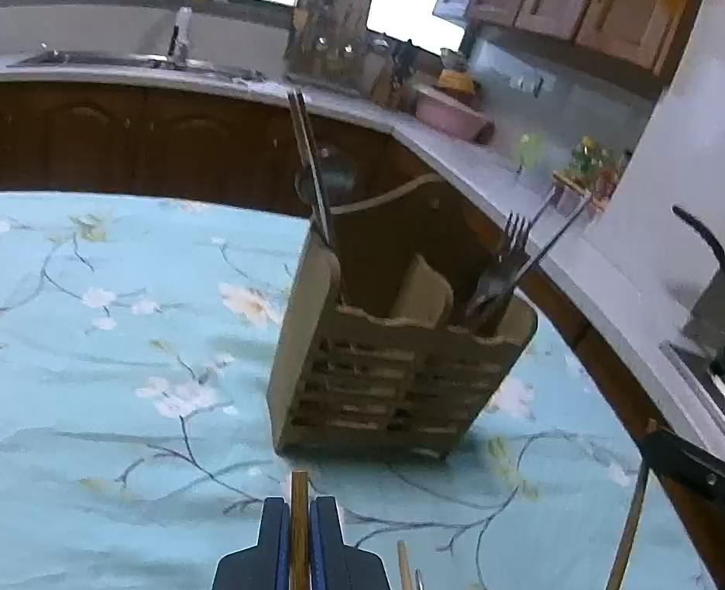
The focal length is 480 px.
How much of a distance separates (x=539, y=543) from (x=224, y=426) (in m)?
0.260

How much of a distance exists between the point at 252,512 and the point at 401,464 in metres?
0.125

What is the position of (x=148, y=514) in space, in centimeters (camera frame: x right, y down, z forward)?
(-12.0, 12.1, 23.3)

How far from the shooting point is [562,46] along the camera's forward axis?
1.327m

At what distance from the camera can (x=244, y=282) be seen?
0.466 metres

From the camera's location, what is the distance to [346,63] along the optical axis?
5.690ft

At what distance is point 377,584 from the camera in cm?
8.3

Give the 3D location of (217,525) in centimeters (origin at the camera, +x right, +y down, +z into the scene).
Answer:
(-8.2, 13.1, 24.5)

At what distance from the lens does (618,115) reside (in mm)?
1418

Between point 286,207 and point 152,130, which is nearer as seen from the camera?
point 152,130

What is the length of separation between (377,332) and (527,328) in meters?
0.111

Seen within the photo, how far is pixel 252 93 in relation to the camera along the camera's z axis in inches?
50.03

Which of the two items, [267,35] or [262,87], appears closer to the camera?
[262,87]

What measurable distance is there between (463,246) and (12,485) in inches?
12.86

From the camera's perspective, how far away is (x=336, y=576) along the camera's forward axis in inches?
3.23

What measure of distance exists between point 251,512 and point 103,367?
155 millimetres

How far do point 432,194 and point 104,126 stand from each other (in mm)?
1207

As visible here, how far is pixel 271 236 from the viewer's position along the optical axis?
56.7 cm

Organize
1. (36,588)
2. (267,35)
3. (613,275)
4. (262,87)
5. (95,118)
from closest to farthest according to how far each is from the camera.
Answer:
(36,588) → (613,275) → (95,118) → (262,87) → (267,35)

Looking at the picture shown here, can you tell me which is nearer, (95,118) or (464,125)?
(95,118)

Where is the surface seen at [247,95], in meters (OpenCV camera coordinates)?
(-0.301, -0.578, 1.266)

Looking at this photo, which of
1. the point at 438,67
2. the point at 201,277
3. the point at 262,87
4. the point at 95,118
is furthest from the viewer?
the point at 438,67

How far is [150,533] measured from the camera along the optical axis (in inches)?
8.80
